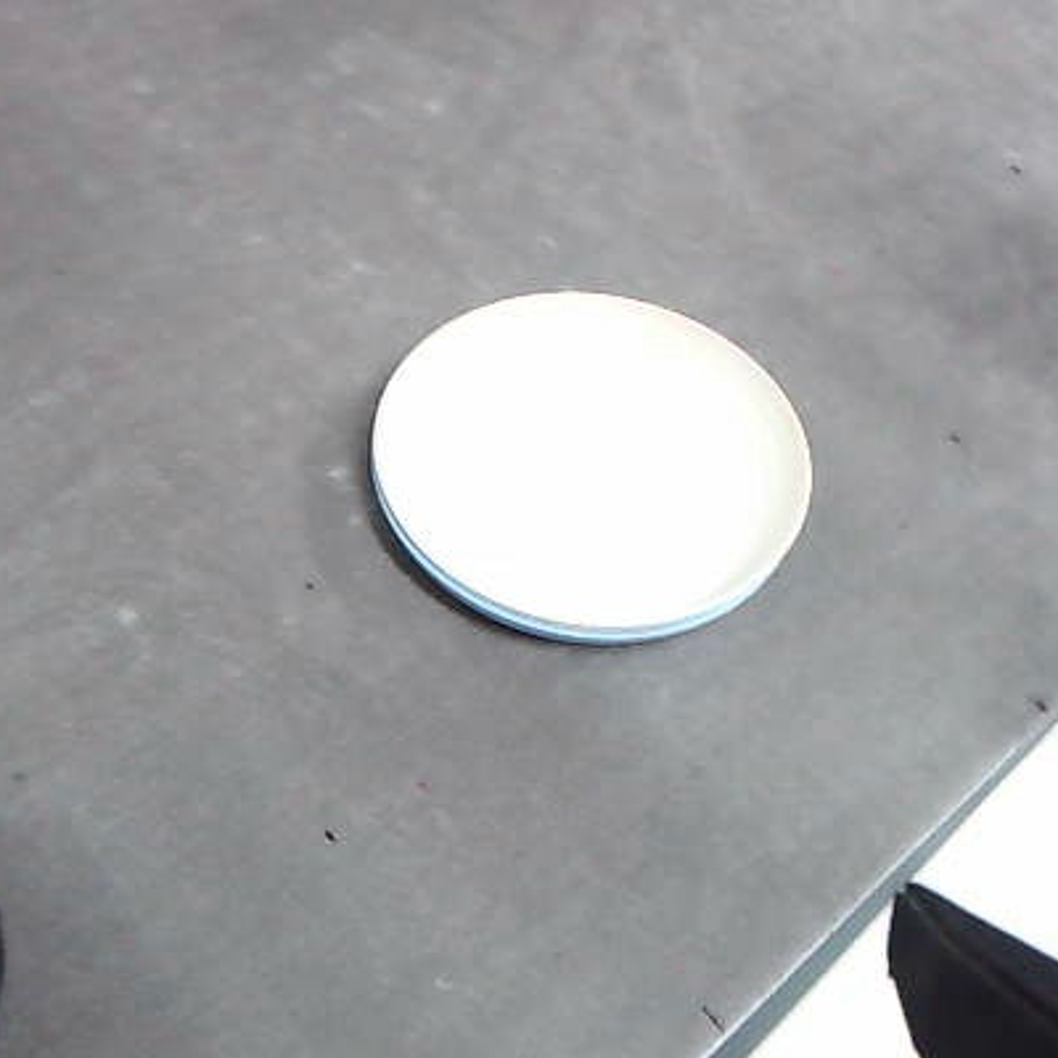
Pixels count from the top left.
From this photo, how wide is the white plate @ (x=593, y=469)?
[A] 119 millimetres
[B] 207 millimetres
[B] 207 millimetres
